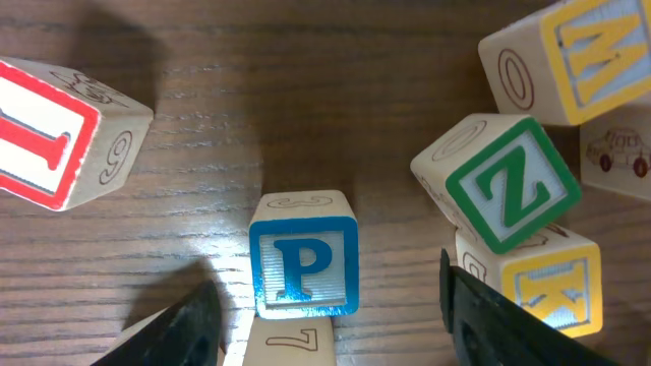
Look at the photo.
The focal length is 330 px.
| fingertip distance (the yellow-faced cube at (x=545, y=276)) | 65 mm |
